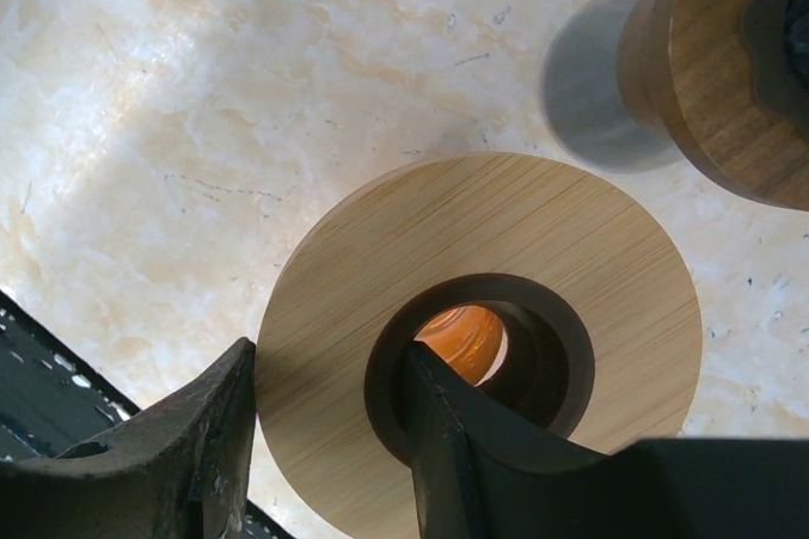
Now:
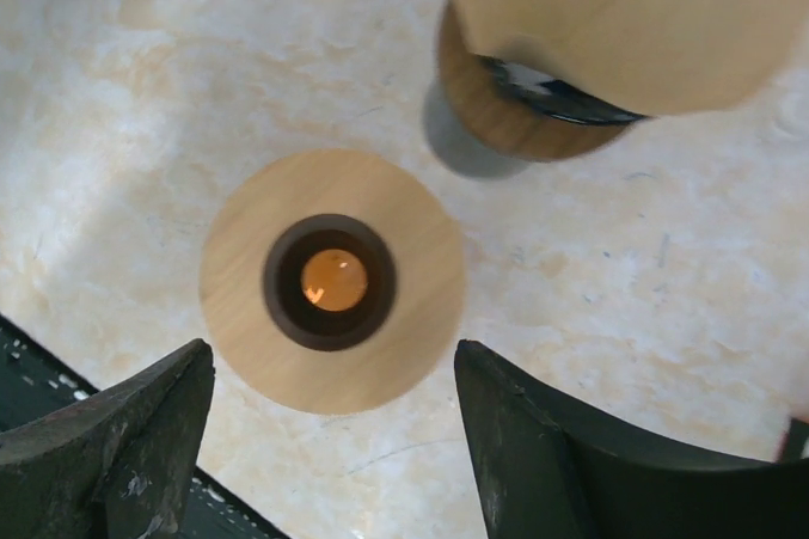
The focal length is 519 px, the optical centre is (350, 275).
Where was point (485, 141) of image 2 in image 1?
[714, 171]
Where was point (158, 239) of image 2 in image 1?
[178, 204]
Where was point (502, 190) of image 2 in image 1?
[631, 185]
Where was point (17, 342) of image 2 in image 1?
[3, 311]
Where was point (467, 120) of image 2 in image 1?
[696, 135]
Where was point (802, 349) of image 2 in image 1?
out of view
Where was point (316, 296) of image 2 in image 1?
hidden
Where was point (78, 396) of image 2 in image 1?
[77, 380]
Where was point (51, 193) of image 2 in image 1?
[42, 130]
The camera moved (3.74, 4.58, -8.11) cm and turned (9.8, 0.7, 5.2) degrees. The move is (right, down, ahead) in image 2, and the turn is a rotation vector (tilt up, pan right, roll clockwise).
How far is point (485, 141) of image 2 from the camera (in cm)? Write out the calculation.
Match in image 1: (714, 171)
Lens distortion: small
Without the rotation = (714, 171) rotated by (-9.8, -0.7, -5.2) degrees = (689, 230)
Disparity in x = 689 - 485 = 204 px
Pixels from centre = 689 - 350 = 339 px
Depth = (focal length × move right - pixels from centre × move ahead) / disparity = (519 × 3.74 - 339 × (-8.11)) / 204 = (1941.06 - (-2749.29)) / 204 = 4690.35 / 204 = 23.0 cm
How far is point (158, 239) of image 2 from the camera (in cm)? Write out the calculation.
Match in image 1: (178, 204)
Lens distortion: small
Without the rotation = (178, 204) rotated by (-9.8, -0.7, -5.2) degrees = (170, 309)
Disparity in y = 309 - 239 = 70 px
Pixels from centre = 309 - 275 = 34 px
Depth = (focal length × move down - pixels from centre × move ahead) / disparity = (519 × 4.58 - 34 × (-8.11)) / 70 = (2377.02 - (-275.74)) / 70 = 2652.76 / 70 = 37.9 cm
